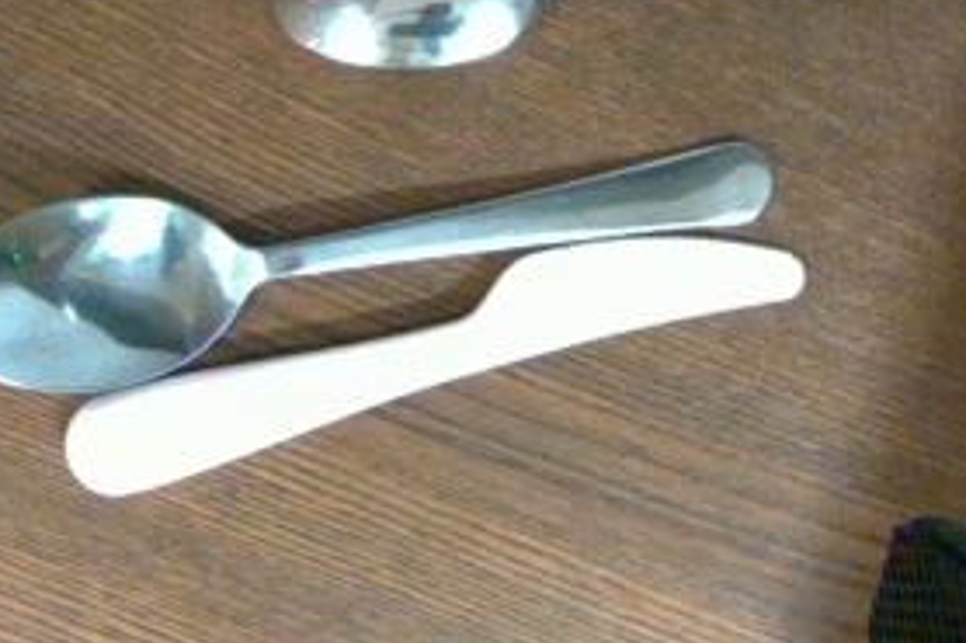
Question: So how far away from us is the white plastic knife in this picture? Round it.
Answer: roughly 0.25 metres

